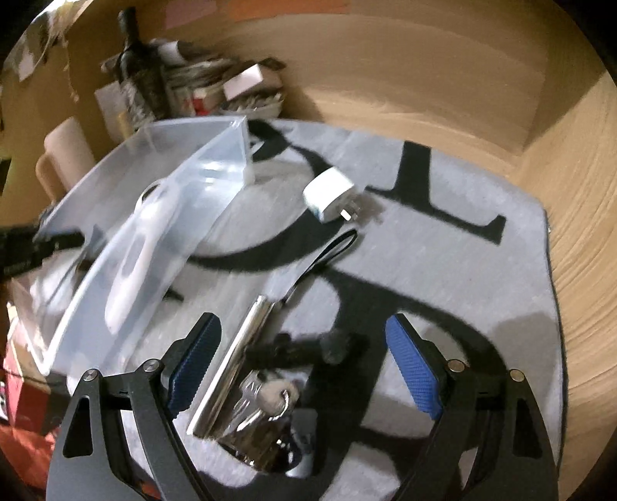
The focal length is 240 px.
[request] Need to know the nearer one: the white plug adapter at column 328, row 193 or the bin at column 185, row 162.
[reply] the bin
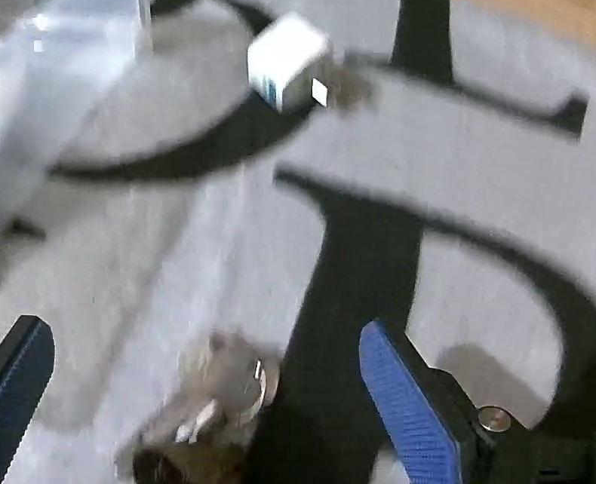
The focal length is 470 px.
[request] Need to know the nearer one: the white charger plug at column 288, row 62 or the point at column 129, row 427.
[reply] the point at column 129, row 427
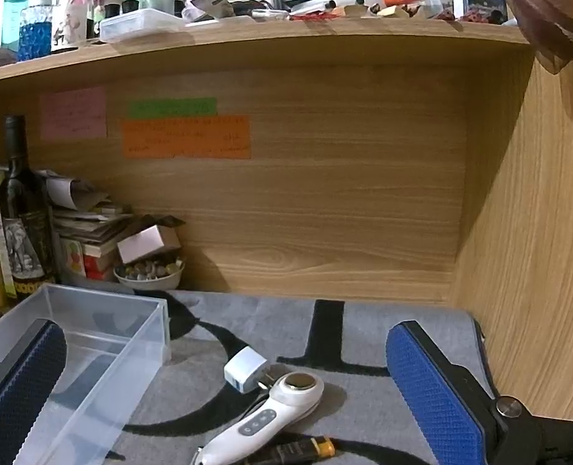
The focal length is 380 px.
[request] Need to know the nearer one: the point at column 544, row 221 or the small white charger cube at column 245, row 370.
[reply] the point at column 544, row 221
